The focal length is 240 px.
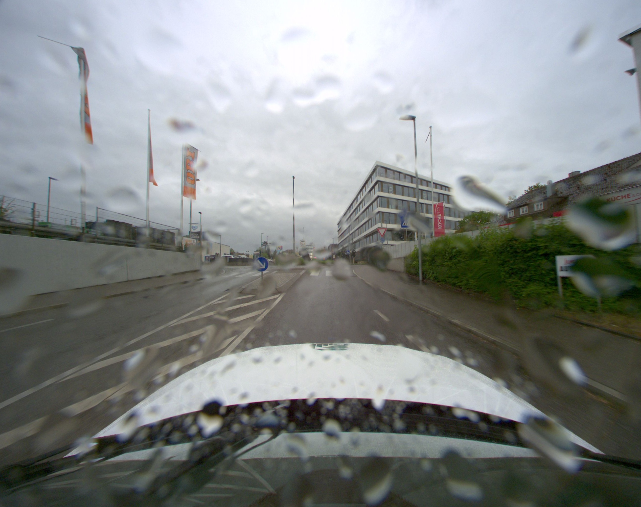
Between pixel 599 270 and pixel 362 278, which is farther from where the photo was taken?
pixel 362 278

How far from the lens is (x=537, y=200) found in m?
29.1

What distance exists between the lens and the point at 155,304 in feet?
23.1

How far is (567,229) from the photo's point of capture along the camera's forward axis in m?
6.01

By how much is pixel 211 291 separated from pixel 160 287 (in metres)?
3.18

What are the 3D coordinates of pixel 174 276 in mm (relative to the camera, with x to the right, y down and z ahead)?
(-9640, 1560, 15362)

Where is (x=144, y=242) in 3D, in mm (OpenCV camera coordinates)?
(-10932, -568, 14528)

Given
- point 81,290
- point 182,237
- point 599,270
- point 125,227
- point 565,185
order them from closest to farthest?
point 599,270 < point 81,290 < point 125,227 < point 182,237 < point 565,185

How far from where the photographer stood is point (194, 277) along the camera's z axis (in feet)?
46.8

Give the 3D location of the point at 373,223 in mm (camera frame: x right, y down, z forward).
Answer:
(2428, -1424, 12038)

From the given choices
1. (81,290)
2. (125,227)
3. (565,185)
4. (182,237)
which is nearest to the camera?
(81,290)

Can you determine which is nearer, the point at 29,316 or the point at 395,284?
the point at 29,316

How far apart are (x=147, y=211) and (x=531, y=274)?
1836cm

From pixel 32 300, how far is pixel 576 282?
14489 millimetres

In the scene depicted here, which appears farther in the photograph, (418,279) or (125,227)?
(125,227)

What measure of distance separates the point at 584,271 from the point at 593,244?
728mm

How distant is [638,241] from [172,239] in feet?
72.4

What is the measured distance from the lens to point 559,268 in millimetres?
5273

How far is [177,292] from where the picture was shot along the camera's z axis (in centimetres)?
936

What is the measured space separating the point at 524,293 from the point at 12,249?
14.8 meters

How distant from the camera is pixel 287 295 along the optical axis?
9546 mm

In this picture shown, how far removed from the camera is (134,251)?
12.8 meters

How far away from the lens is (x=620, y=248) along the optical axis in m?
5.22
